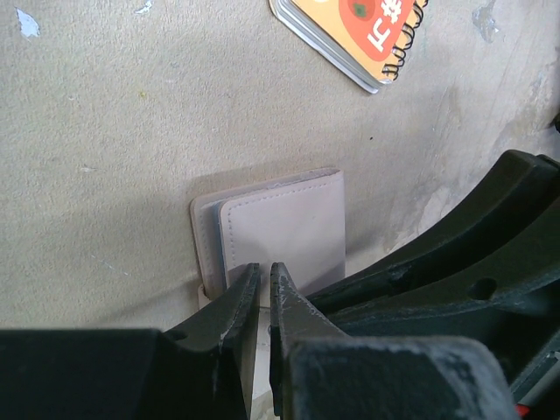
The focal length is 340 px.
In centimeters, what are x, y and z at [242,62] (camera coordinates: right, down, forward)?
(-1.8, -6.4, 14.5)

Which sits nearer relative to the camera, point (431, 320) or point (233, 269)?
point (431, 320)

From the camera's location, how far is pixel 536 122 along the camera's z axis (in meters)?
0.33

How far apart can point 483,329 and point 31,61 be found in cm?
18.0

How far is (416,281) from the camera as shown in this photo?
14.5 cm

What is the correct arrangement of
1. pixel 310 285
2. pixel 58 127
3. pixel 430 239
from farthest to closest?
1. pixel 310 285
2. pixel 430 239
3. pixel 58 127

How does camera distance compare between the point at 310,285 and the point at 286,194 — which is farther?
the point at 310,285

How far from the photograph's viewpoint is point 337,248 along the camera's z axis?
18.4 centimetres

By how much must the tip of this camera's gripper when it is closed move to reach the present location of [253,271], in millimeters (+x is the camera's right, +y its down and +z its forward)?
(-4, -2, -18)

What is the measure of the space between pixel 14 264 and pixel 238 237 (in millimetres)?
80

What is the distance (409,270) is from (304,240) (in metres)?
0.05

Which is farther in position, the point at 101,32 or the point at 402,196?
the point at 402,196

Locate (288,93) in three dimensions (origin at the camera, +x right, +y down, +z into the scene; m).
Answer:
(0.002, -0.057, 0.161)

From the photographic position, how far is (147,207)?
13.7cm

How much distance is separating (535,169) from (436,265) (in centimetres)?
5.1

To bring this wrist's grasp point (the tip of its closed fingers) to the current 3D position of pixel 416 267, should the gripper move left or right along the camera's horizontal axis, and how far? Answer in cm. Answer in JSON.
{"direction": "right", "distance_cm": 6.4}

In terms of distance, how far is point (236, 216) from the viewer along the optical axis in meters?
0.14

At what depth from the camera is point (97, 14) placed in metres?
0.11

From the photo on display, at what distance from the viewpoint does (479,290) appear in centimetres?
11.4

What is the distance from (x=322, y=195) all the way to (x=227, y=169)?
48mm

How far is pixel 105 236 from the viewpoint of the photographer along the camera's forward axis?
0.428ft

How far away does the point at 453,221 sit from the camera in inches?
5.63

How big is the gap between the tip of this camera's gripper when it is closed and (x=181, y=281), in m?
0.04

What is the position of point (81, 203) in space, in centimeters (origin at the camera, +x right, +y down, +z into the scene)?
(-7.4, -0.3, 12.3)

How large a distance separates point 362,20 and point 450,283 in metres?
0.13

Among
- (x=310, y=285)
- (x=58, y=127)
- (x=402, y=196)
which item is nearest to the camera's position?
(x=58, y=127)

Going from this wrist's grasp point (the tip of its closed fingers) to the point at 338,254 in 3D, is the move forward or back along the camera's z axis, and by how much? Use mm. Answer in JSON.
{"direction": "forward", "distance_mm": 38}
